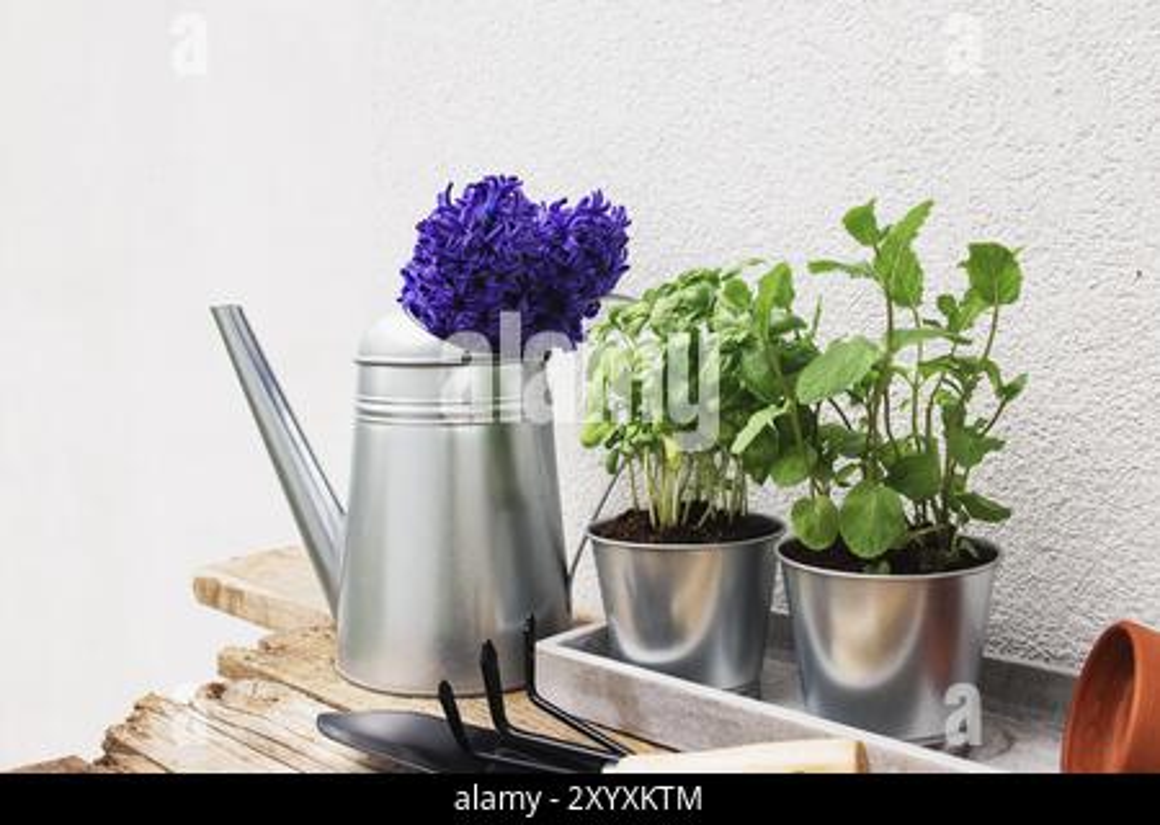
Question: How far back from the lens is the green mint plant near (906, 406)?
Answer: 97.1 cm

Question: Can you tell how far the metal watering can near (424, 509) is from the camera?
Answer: 105.0 cm

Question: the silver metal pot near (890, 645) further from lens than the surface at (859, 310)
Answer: no

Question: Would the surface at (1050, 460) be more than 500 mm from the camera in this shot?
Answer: yes

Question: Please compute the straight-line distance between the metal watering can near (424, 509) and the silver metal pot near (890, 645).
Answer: 31.8 cm

